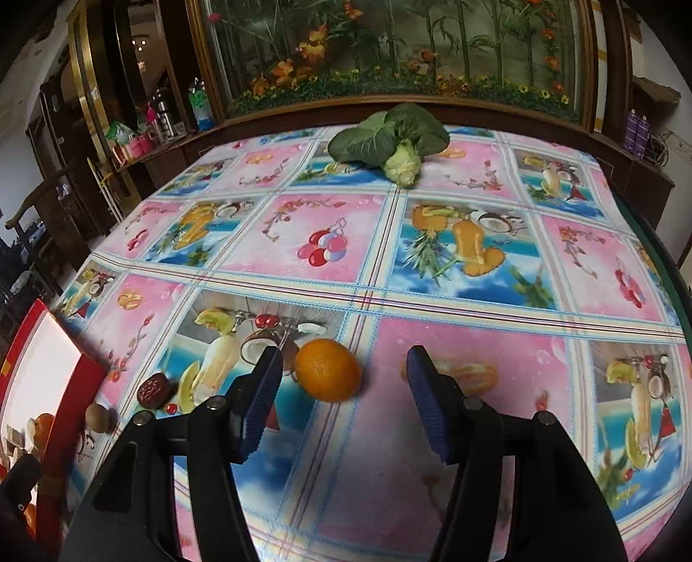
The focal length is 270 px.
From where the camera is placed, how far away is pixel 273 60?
2.848 ft

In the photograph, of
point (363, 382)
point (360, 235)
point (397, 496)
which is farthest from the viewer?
point (360, 235)

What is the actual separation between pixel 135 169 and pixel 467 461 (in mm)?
2269

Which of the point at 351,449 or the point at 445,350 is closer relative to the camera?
the point at 351,449

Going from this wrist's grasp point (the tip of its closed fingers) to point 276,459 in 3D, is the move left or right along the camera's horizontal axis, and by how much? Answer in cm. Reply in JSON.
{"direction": "left", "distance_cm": 3.4}

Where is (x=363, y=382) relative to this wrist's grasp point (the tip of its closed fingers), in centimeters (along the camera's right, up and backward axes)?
(1.0, -1.4, -0.2)

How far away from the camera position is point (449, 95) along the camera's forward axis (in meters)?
0.821

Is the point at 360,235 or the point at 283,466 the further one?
the point at 360,235

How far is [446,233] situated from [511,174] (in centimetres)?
17.2

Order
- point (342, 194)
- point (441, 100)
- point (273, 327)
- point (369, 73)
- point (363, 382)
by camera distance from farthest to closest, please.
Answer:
1. point (369, 73)
2. point (441, 100)
3. point (342, 194)
4. point (273, 327)
5. point (363, 382)

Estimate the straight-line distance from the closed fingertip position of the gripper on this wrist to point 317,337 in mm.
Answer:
30

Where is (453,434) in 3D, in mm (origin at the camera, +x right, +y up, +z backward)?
(32, -44, -64)

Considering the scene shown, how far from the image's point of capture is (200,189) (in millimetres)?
362

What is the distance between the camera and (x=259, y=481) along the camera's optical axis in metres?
0.100

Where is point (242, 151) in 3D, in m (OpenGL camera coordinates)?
(-0.188, 0.252, -0.429)

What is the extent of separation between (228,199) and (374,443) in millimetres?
318

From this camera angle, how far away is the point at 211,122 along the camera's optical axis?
1077mm

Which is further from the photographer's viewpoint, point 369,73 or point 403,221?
point 369,73

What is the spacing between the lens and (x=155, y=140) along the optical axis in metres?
1.225

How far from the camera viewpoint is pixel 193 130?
112.8 centimetres

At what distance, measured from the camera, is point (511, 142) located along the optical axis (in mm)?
291

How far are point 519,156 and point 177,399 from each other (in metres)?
0.452

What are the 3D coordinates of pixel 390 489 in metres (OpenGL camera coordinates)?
(0.021, -0.091, -0.092)

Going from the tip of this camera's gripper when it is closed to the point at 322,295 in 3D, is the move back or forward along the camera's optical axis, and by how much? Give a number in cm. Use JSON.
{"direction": "forward", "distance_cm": 4.7}

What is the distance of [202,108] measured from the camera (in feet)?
3.297

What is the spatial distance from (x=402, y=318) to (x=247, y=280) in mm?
119

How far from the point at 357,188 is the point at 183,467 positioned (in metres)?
0.290
